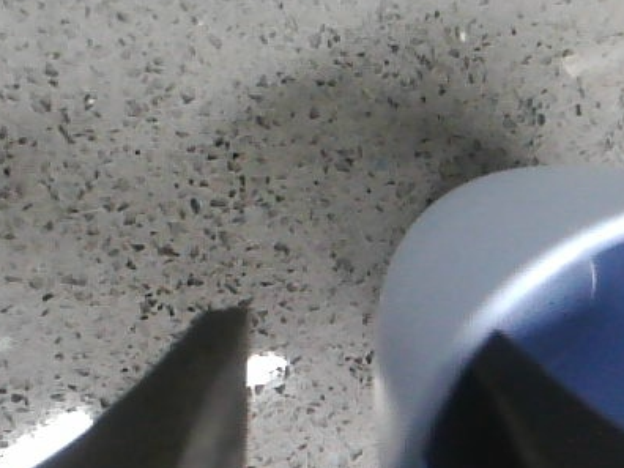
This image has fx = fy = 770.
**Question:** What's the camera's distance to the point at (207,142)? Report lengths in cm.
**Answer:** About 17.8 centimeters from the camera.

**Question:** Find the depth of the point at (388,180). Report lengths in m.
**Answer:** Maybe 0.187 meters.

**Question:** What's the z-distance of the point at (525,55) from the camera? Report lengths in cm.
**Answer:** That's 19.0 centimeters.

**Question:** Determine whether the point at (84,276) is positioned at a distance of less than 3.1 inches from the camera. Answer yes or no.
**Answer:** no

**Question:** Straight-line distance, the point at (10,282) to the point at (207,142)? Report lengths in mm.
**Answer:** About 52 millimeters, straight-line.

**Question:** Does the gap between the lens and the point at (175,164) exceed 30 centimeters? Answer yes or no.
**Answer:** no

